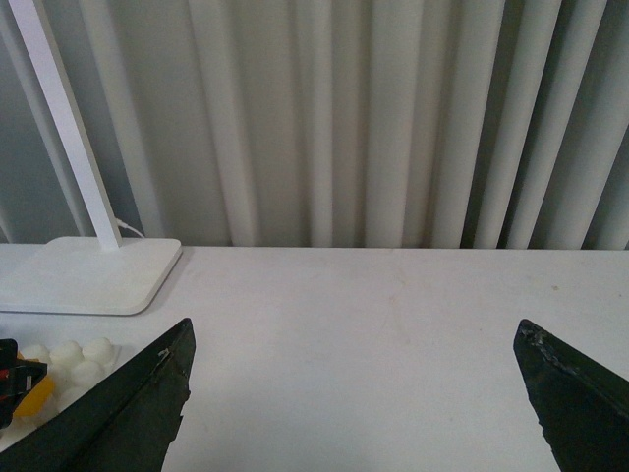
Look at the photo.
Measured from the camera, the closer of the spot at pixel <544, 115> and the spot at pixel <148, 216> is the spot at pixel <544, 115>.
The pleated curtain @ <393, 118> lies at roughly 0.530 m from the camera.
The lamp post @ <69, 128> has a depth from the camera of 0.472 m.
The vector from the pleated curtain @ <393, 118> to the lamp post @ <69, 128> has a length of 0.411 m.
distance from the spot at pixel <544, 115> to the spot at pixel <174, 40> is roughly 0.508 m
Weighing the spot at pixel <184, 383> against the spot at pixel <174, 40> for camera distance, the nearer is the spot at pixel <184, 383>.
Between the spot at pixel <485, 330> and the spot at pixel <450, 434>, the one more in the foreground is the spot at pixel <450, 434>.
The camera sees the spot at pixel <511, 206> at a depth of 0.608 m.
